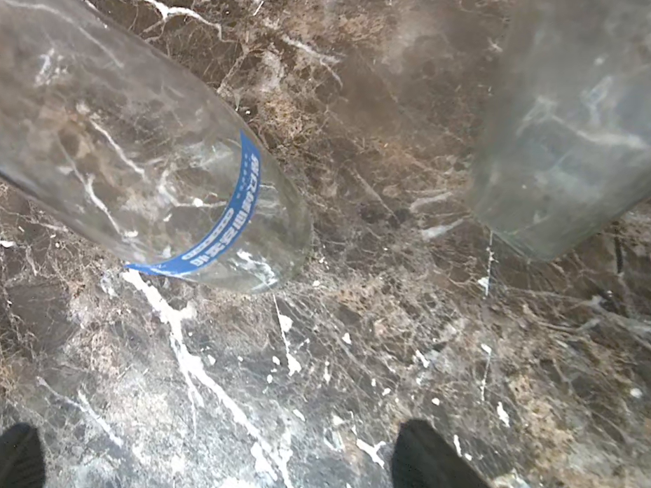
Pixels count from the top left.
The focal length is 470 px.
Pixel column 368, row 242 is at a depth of thirty centimetres.
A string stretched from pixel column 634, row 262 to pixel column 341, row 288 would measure fourteen centimetres.
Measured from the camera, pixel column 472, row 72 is thirty centimetres away.
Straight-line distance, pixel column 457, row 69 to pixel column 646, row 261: thirteen centimetres.
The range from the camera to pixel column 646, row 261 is twenty-seven centimetres.
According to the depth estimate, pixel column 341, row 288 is twenty-nine centimetres from the camera.
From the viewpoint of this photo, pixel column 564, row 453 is twenty-seven centimetres away.
